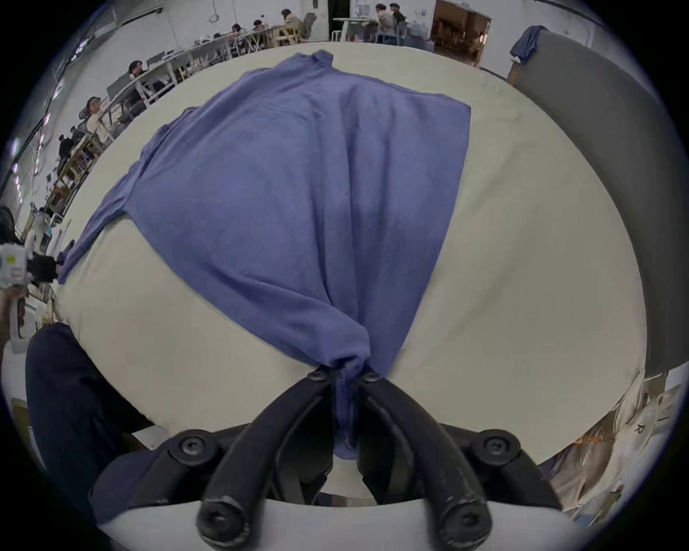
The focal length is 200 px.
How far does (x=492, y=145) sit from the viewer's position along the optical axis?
0.19m
